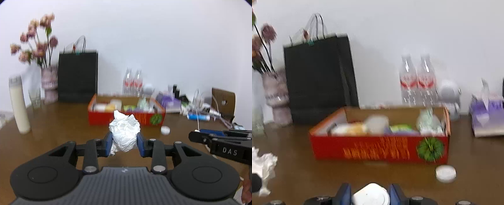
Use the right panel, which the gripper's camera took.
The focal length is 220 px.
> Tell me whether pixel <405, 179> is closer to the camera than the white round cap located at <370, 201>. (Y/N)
N
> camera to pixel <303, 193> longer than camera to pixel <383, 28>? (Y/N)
N
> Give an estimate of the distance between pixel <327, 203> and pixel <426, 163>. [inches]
Roughly 14.6 in
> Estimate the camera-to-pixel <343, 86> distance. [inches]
Roughly 28.1 in
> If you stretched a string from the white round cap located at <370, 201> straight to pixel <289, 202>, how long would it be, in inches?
Roughly 11.8 in
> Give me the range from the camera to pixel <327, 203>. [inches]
Roughly 3.7 in
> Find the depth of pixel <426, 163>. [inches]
Roughly 17.0 in
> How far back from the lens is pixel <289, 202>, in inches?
Roughly 13.5 in
